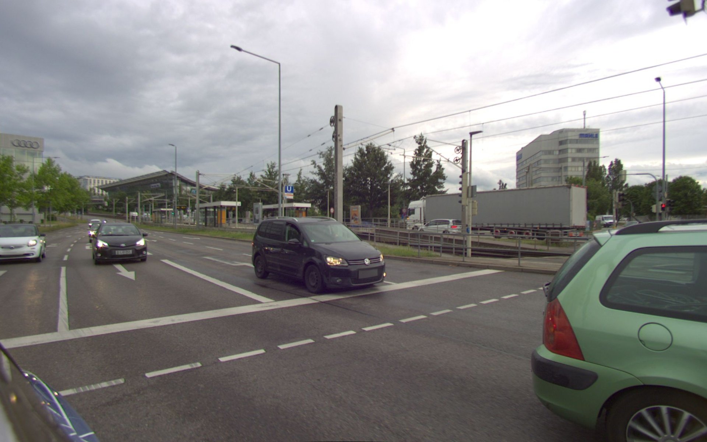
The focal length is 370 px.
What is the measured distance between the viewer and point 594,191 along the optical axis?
26.7m

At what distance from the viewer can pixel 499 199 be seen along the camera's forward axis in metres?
30.5

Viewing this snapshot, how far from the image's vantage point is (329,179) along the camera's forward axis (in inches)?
2522

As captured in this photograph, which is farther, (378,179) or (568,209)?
(378,179)

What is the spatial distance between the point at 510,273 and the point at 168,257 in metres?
14.0

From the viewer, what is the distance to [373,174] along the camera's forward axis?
5271cm

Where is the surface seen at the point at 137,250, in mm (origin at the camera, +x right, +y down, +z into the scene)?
(-7945, 1122, 13890)

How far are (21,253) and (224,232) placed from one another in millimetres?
22949

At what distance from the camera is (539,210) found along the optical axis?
91.6 ft

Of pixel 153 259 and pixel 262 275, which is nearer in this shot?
pixel 262 275

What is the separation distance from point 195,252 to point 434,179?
108 feet

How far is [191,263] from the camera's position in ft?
46.2

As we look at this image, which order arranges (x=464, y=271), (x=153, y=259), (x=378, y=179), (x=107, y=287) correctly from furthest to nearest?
(x=378, y=179) → (x=153, y=259) → (x=464, y=271) → (x=107, y=287)

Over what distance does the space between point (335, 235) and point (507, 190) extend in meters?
24.7

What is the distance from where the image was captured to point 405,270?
1124cm

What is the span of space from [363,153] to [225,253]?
132 feet

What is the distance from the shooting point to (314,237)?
9407 mm

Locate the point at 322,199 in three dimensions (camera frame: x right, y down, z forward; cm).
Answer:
(-459, -358, 6666)

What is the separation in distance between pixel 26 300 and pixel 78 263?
25.0ft

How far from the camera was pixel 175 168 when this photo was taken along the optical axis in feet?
162

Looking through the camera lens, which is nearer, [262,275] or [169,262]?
[262,275]

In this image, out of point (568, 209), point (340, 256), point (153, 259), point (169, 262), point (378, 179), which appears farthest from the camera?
point (378, 179)

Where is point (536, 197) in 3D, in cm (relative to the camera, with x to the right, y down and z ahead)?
(1440, -168, 2810)
